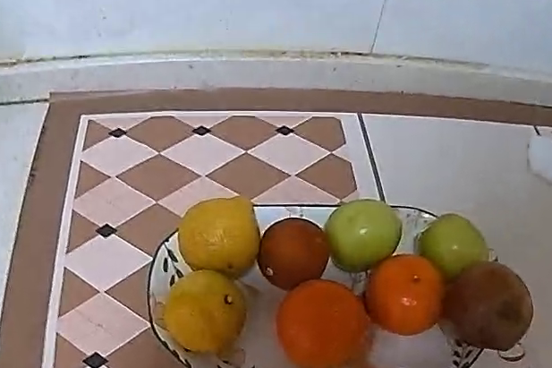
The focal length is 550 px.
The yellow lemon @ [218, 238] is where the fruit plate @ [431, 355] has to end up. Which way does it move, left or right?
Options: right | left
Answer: left
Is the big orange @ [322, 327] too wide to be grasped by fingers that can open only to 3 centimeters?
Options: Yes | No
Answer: Yes
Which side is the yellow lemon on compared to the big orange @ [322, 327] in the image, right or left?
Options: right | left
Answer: left
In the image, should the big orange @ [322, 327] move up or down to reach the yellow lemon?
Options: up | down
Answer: up
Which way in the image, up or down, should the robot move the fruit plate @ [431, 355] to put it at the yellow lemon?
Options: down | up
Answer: up
